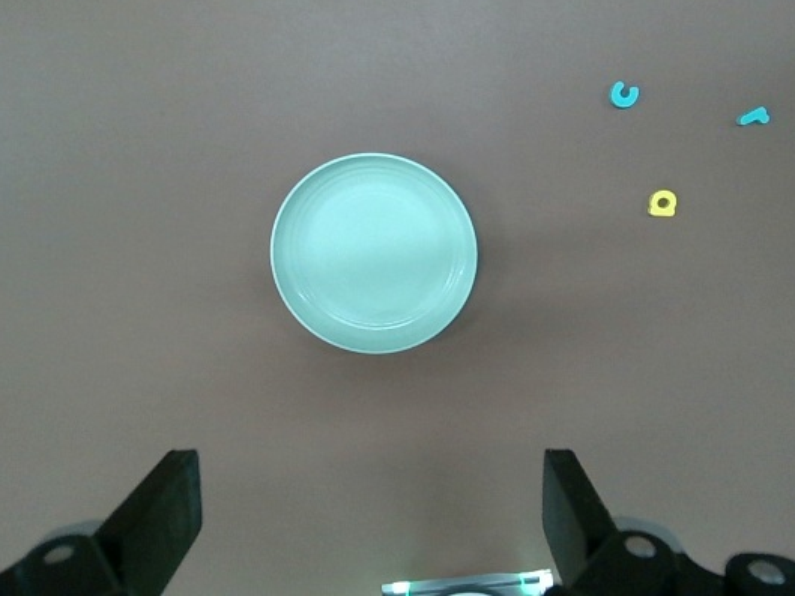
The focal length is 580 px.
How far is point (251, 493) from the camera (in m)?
0.644
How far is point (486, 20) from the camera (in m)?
0.534
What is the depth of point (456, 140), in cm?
55.8
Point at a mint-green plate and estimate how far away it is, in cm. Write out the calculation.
Position in the image: (373, 236)
Edges: (271, 253), (475, 253)
Size in the image = 475 − 271 = 204 px
Actual size ≈ 19.7 cm
Depth = focal length × actual size ÷ size in the image = 580 × 19.7 ÷ 204 = 56.0 cm
